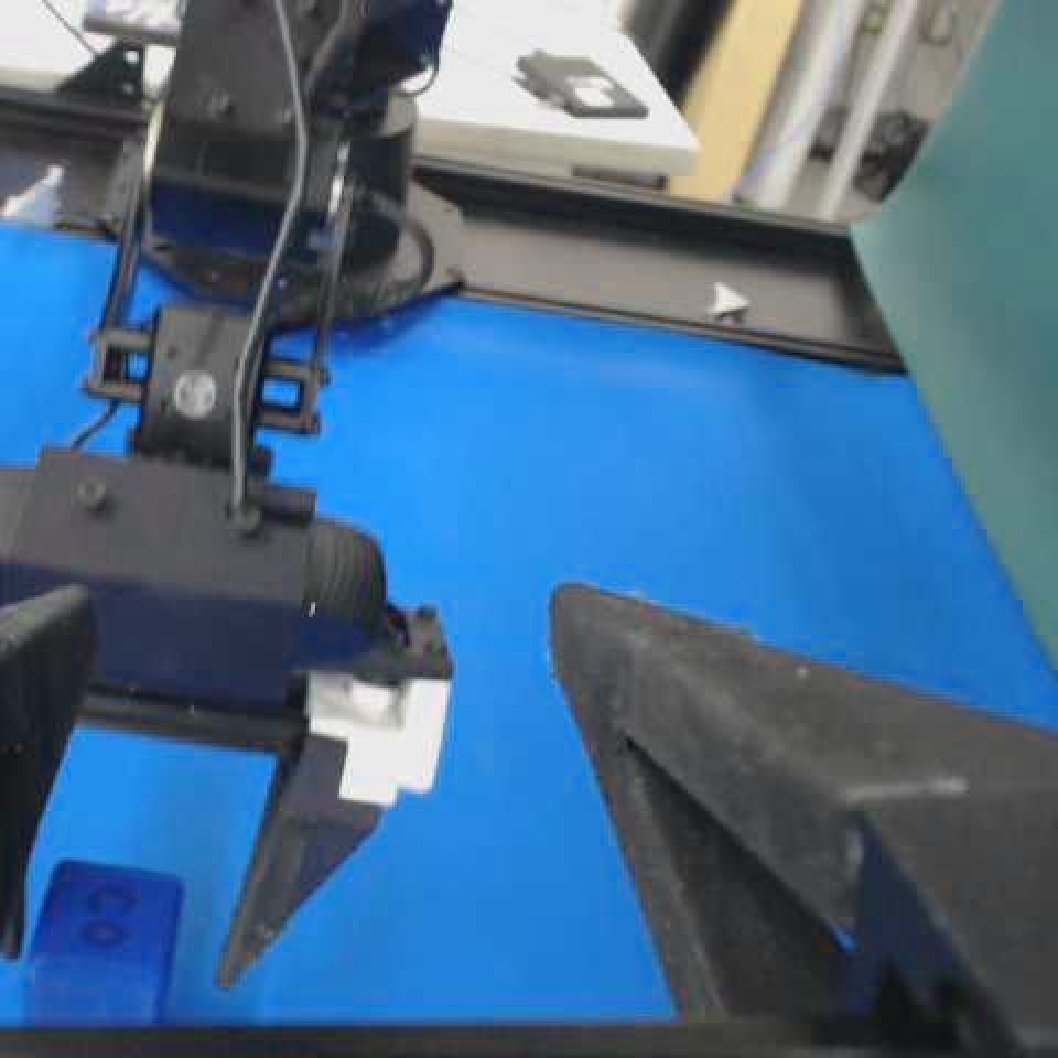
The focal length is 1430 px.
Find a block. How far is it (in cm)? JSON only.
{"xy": [106, 937], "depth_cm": 37.1}
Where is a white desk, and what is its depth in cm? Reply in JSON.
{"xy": [530, 137], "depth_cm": 115.0}
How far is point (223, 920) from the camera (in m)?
0.45
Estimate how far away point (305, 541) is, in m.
0.27
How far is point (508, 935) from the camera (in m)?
0.47
